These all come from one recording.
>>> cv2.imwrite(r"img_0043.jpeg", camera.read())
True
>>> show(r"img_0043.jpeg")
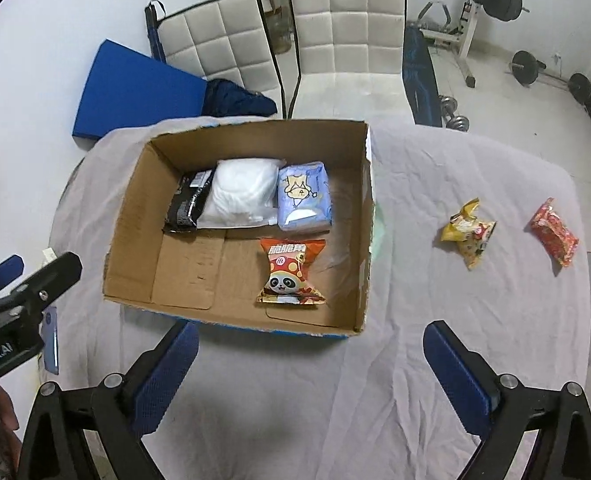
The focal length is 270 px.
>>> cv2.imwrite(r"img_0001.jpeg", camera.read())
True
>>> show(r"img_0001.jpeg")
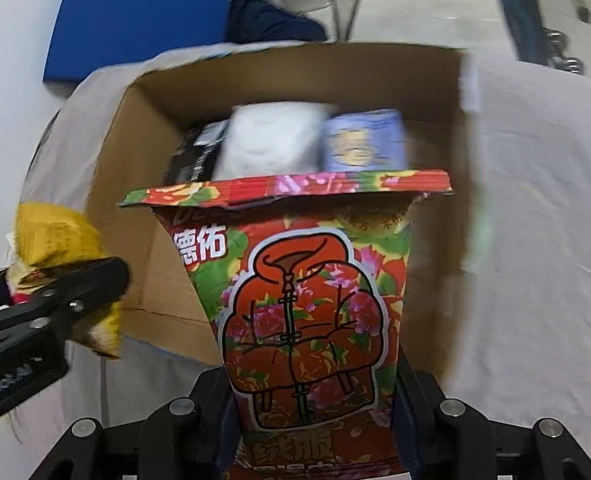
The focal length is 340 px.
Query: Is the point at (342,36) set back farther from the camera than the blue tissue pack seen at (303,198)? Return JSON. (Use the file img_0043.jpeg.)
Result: {"result": true}
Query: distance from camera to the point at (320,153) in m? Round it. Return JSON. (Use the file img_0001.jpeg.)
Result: {"result_m": 0.30}
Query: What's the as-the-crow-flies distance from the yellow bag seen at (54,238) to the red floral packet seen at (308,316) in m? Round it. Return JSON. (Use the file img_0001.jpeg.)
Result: {"result_m": 0.12}
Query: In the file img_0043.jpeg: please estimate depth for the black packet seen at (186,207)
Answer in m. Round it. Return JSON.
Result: {"result_m": 0.39}
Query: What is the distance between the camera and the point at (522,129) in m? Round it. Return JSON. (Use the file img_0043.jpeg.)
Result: {"result_m": 1.16}
